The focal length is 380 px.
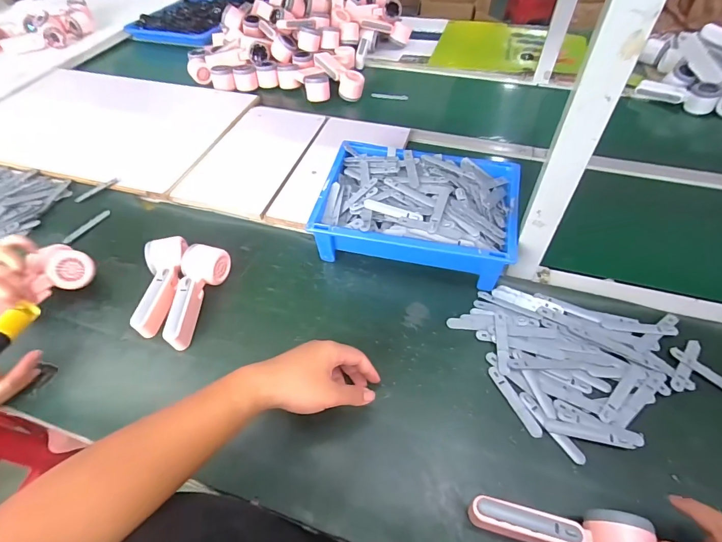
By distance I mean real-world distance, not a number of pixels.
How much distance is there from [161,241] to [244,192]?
19.8 centimetres

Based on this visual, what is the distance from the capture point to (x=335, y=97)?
979mm

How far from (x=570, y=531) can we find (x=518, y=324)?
25.0 cm

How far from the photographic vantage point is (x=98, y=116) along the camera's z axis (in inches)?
39.84

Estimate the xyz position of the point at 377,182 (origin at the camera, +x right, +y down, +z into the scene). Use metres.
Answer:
(0.026, -0.143, 0.614)

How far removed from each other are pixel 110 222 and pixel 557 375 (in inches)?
31.31

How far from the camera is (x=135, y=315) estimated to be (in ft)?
1.791

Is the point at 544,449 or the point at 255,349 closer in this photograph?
the point at 544,449

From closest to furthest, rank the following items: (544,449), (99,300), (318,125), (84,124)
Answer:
(544,449)
(99,300)
(318,125)
(84,124)

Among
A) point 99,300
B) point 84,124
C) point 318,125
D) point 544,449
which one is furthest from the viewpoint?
point 84,124

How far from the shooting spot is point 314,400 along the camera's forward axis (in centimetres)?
40.2

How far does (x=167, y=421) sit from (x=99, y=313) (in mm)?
374

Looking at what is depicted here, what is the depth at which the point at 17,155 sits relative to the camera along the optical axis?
92.8 cm

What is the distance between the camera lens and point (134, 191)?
75.2 cm

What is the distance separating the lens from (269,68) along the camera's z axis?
3.284 ft

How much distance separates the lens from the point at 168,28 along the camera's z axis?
1203mm

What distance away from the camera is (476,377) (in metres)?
0.507

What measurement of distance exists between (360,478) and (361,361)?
13.1 centimetres

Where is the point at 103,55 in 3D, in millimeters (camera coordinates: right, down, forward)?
(-840, -702, 1246)

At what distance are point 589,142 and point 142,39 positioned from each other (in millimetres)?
1372

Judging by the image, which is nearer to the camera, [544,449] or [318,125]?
[544,449]

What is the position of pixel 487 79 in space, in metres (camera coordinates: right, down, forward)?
(0.331, -0.502, 1.002)

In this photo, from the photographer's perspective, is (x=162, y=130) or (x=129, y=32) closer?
(x=162, y=130)
